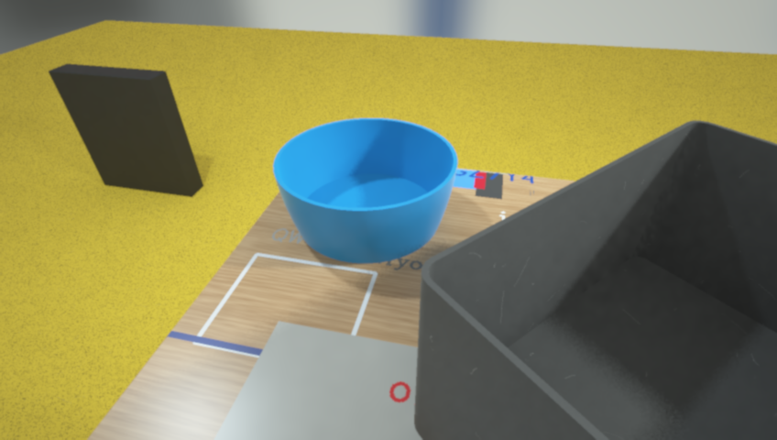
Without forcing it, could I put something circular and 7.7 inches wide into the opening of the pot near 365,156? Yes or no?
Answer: no
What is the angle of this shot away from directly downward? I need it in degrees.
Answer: 52
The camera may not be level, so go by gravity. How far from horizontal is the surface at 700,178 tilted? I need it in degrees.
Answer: 90
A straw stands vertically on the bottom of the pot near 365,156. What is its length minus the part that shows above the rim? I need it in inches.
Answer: 2.0
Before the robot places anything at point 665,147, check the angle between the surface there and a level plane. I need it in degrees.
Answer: 90
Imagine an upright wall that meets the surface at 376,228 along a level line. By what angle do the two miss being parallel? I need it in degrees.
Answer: 8
